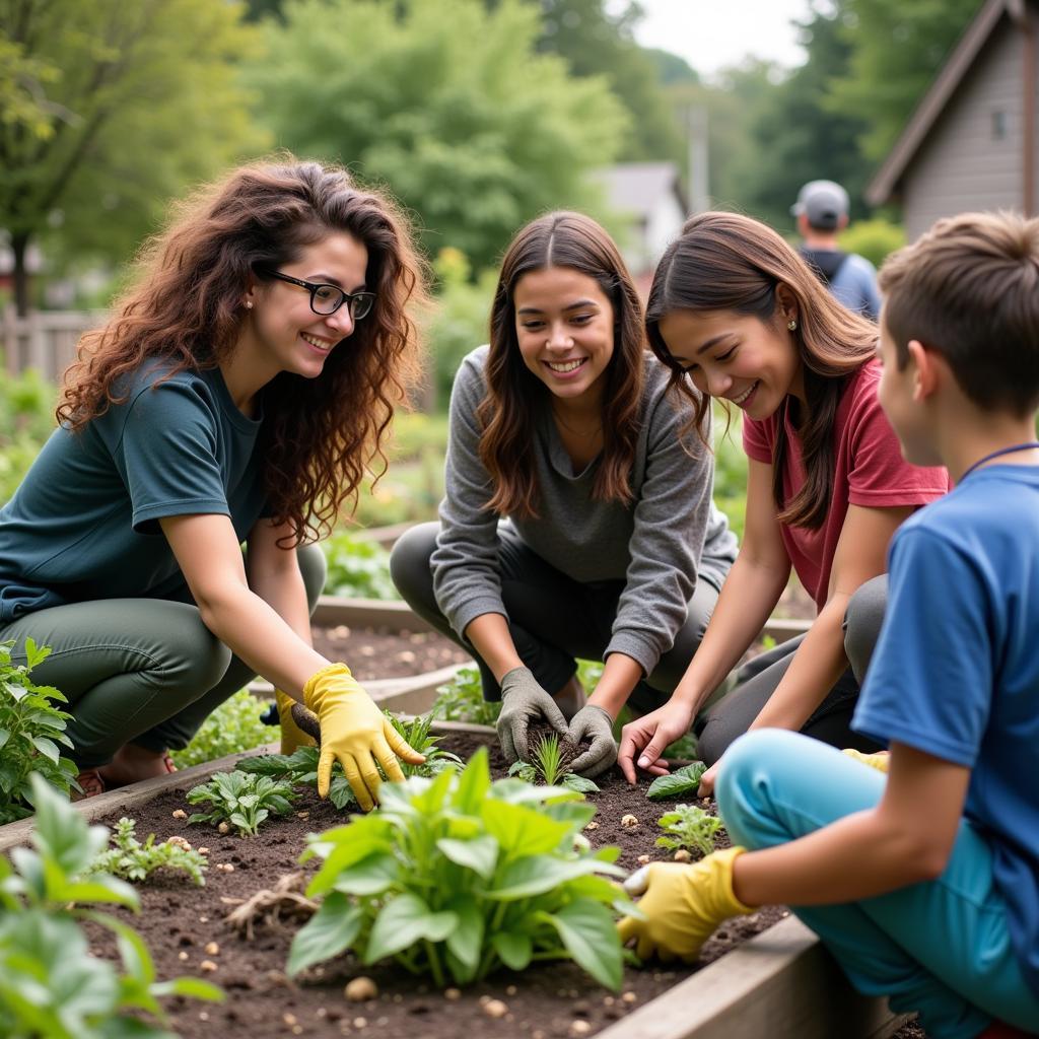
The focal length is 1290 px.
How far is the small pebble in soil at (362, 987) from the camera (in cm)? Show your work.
Opposite edges: (344, 990), (377, 990)
Physical size ≈ 5.0 cm
Size in the image = 377 - 344 = 33 px
Distance = focal length × physical size / size in the image = 1290 × 5.0 / 33 = 195.5 cm
